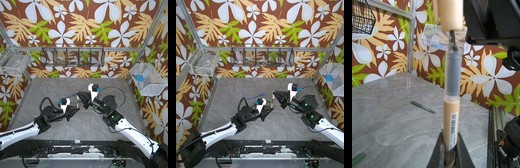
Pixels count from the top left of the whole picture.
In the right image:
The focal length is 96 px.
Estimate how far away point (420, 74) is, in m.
0.832
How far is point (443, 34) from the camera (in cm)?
63.7
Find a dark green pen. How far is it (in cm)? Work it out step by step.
Location: (423, 107)
Endpoints: (411, 101), (435, 112)
Span in pixels = sqrt((435 - 411)^2 + (112 - 101)^2) = 26 px
True span: about 13.9 cm
Distance from the camera = focal length * true span / span in pixels = 96 * 13.9 / 26 = 51.3 cm
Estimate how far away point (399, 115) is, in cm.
42.0
